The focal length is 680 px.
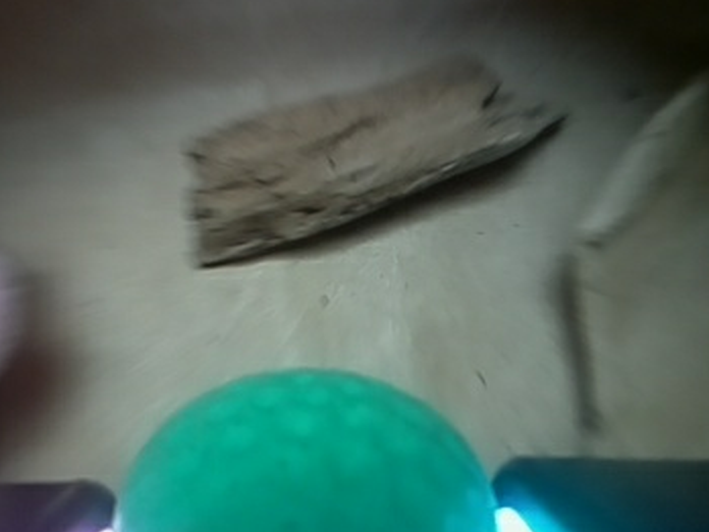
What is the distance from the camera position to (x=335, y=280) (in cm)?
11.5

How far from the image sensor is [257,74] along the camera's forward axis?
4.68 inches

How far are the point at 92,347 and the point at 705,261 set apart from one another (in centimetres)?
10.3

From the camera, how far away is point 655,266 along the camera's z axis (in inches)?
4.52

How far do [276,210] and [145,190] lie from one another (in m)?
0.03

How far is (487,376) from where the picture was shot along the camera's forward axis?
0.11 meters

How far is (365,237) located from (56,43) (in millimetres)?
63

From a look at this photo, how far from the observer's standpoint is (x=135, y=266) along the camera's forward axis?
0.11 metres

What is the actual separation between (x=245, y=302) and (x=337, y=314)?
1.6 cm

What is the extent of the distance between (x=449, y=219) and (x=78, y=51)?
0.231ft

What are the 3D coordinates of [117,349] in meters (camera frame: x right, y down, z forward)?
(-0.039, 0.014, 0.108)

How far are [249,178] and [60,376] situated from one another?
1.77 inches

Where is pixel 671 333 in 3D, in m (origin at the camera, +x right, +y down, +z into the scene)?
(0.052, 0.011, 0.115)

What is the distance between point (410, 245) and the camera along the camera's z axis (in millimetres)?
117

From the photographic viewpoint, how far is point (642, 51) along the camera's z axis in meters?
0.13

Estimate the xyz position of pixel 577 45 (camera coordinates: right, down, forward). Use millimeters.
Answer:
(40, -39, 125)

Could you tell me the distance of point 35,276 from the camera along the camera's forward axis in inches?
4.28

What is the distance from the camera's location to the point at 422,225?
0.389ft
